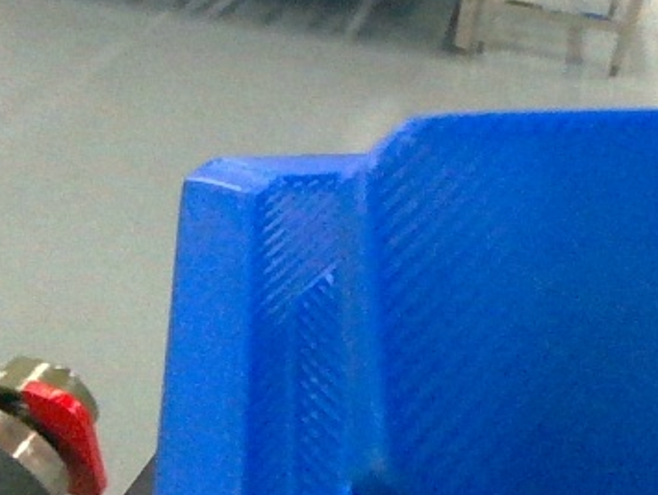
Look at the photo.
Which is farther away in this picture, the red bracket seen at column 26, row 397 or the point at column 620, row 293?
The red bracket seen at column 26, row 397 is further.
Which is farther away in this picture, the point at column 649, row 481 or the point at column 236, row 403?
The point at column 236, row 403 is further.
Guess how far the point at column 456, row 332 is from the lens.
That's 2.3 inches.
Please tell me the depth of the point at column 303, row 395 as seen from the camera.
Maybe 2.8 inches.
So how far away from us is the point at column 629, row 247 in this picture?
About 2.4 inches from the camera.
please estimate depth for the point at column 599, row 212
The depth is 2.4 inches.
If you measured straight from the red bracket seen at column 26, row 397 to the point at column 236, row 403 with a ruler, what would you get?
Around 15.2 inches.
